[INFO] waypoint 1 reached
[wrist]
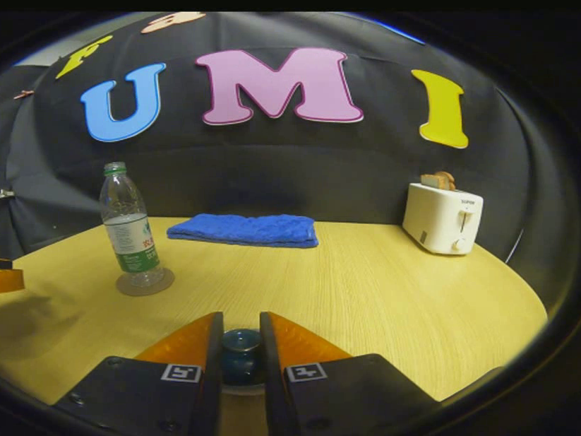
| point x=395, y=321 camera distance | 0.211 metres |
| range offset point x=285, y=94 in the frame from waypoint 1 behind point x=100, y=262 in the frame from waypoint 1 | 0.121 metres |
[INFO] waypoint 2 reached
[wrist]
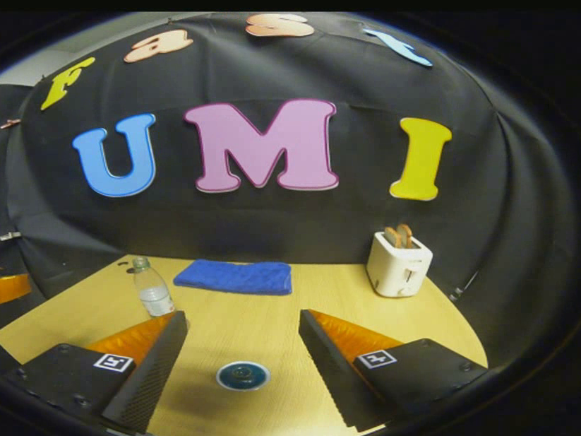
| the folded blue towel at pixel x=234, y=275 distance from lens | 0.617 metres |
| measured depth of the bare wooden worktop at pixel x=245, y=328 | 0.415 metres |
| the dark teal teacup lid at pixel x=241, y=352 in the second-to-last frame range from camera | 0.091 metres |
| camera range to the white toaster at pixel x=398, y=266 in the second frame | 0.483 metres |
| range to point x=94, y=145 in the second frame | 0.398 metres |
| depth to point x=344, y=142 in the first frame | 0.475 metres |
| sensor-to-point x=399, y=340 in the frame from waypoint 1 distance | 0.176 metres |
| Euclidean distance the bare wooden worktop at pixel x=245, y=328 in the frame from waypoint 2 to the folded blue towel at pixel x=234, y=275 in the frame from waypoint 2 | 0.231 metres |
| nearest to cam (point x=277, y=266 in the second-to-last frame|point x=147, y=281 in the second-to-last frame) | point x=147, y=281 in the second-to-last frame |
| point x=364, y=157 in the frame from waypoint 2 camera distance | 0.514 metres |
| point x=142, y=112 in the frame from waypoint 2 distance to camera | 0.386 metres |
